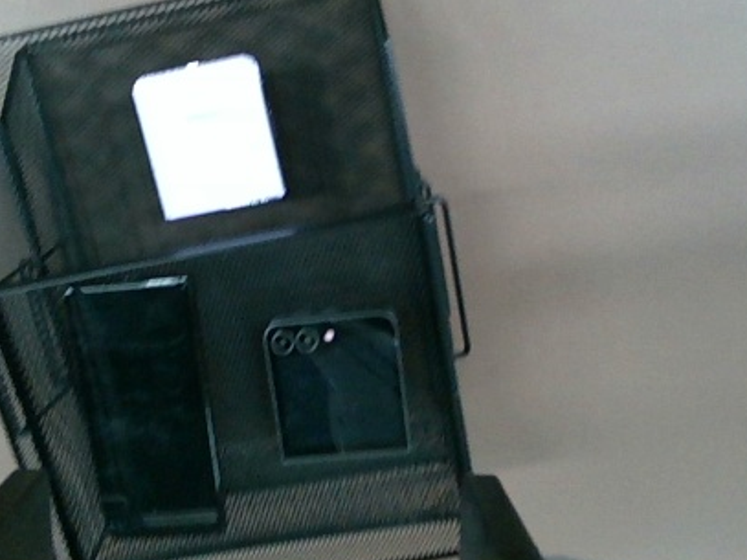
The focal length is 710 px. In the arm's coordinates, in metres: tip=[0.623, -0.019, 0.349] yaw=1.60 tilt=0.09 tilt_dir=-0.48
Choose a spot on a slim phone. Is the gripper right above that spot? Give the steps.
Slim phone: pixel (140, 403)
Where the gripper would land: (310, 222)
Offset right in the picture ≈ -0.107 m
Offset up in the picture ≈ -0.101 m
Picture right, in the arm's axes = (cos(yaw), sin(yaw)) = (cos(1.60), sin(1.60)) = (-0.029, 1.000)
Picture up, in the arm's axes = (-sin(yaw), cos(yaw)) = (-1.000, -0.029)
Move = offset right · picture right + offset up · picture up = -0.107 · (-0.029, 1.000) + (-0.101) · (-1.000, -0.029) = (0.104, -0.104) m
New position = tip + move = (0.623, -0.019) + (0.104, -0.104) = (0.727, -0.123) m
Distance to move = √(0.104² + (-0.104)²) = 0.147 m
Lined up (within 0.02 m)? 0.147 ≥ 0.02, so no
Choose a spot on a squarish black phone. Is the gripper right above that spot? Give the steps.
Squarish black phone: pixel (338, 380)
Where the gripper would land: (310, 222)
Offset right in the picture ≈ 0.018 m
Offset up in the picture ≈ -0.063 m
Picture right, in the arm's axes = (cos(yaw), sin(yaw)) = (cos(1.60), sin(1.60)) = (-0.029, 1.000)
Picture up, in the arm's axes = (-sin(yaw), cos(yaw)) = (-1.000, -0.029)
Move = offset right · picture right + offset up · picture up = 0.018 · (-0.029, 1.000) + (-0.063) · (-1.000, -0.029) = (0.062, 0.020) m
New position = tip + move = (0.623, -0.019) + (0.062, 0.020) = (0.685, 0.001) m
Distance to move = √(0.062² + 0.020²) = 0.065 m
Lined up (within 0.02 m)? 0.065 ≥ 0.02, so no
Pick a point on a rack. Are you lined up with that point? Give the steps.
Rack: pixel (11, 65)
Where the gripper would land: (310, 222)
Offset right in the picture ≈ -0.193 m
Offset up in the picture ≈ 0.112 m
Picture right, in the arm's axes = (cos(yaw), sin(yaw)) = (cos(1.60), sin(1.60)) = (-0.029, 1.000)
Picture up, in the arm's axes = (-sin(yaw), cos(yaw)) = (-1.000, -0.029)
Move = offset right · picture right + offset up · picture up = -0.193 · (-0.029, 1.000) + 0.112 · (-1.000, -0.029) = (-0.106, -0.196) m
New position = tip + move = (0.623, -0.019) + (-0.106, -0.196) = (0.517, -0.215) m
Distance to move = √((-0.106)² + (-0.196)²) = 0.223 m
Lined up (within 0.02 m)? 0.223 ≥ 0.02, so no
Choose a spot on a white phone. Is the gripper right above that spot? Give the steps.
White phone: pixel (208, 134)
Where the gripper would land: (310, 222)
Offset right in the picture ≈ -0.070 m
Offset up in the picture ≈ 0.063 m
Picture right, in the arm's axes = (cos(yaw), sin(yaw)) = (cos(1.60), sin(1.60)) = (-0.029, 1.000)
Picture up, in the arm's axes = (-sin(yaw), cos(yaw)) = (-1.000, -0.029)
Move = offset right · picture right + offset up · picture up = -0.070 · (-0.029, 1.000) + 0.063 · (-1.000, -0.029) = (-0.061, -0.072) m
New position = tip + move = (0.623, -0.019) + (-0.061, -0.072) = (0.562, -0.091) m
Distance to move = √((-0.061)² + (-0.072)²) = 0.094 m
Lined up (within 0.02 m)? 0.094 ≥ 0.02, so no
